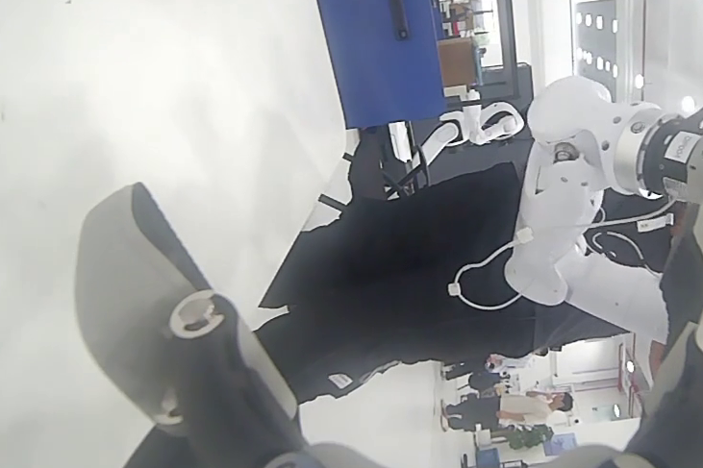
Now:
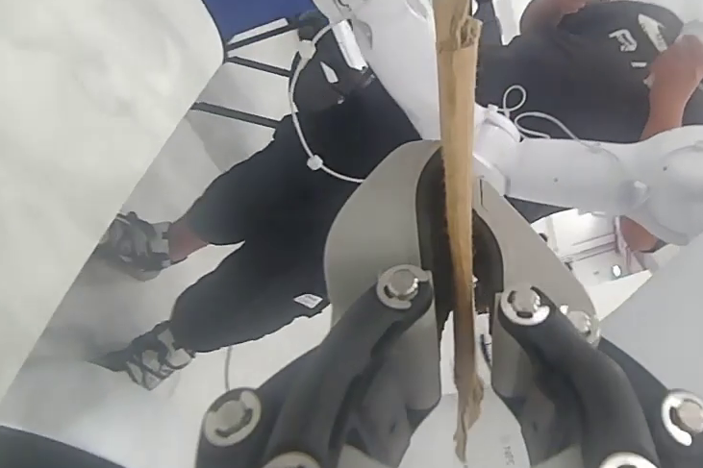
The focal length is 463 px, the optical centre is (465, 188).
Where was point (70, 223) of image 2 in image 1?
[252, 281]
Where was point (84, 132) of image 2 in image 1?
[268, 206]
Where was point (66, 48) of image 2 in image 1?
[268, 137]
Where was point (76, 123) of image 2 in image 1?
[265, 198]
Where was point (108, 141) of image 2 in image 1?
[278, 216]
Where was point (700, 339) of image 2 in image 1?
out of view
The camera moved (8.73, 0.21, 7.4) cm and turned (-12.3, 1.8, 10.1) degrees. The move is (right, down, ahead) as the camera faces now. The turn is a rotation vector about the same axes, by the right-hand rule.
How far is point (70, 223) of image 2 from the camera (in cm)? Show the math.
Match in image 1: (252, 281)
Lens distortion: too large to triangulate
Estimated depth ≈ 28.9 cm
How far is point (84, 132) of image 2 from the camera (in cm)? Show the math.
Match in image 1: (268, 206)
Lens distortion: too large to triangulate
Estimated depth ≈ 32.1 cm
